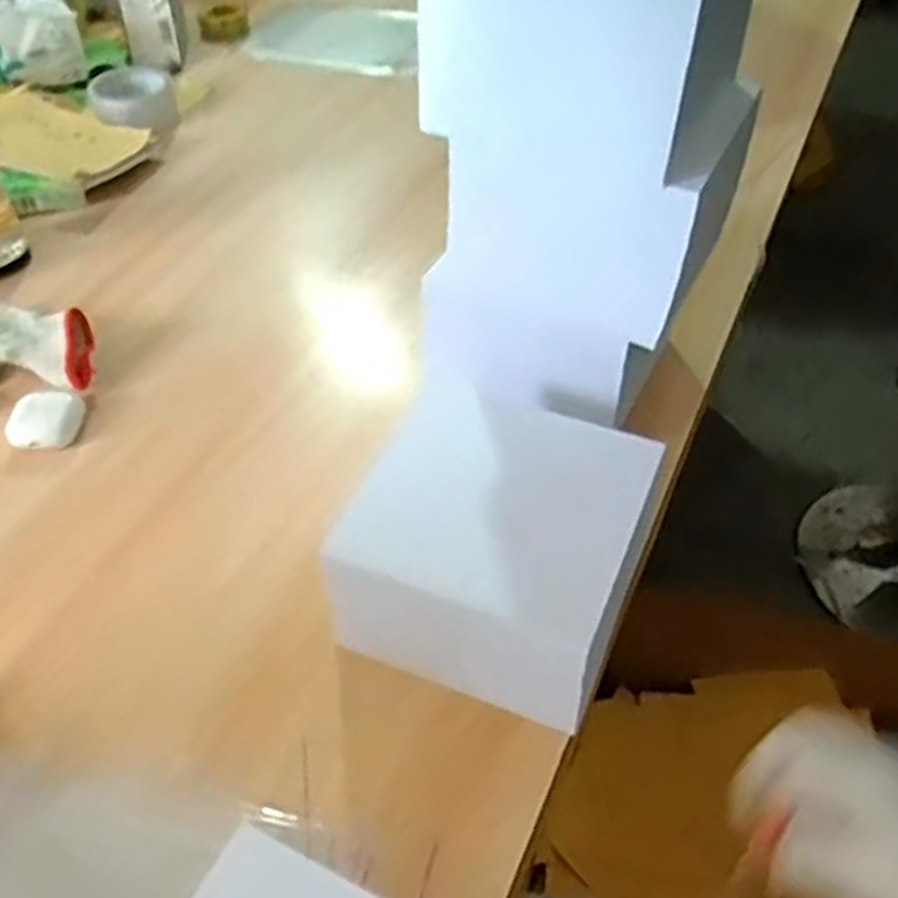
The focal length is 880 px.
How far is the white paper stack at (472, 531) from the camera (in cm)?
50.0
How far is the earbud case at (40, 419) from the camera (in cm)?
65.0
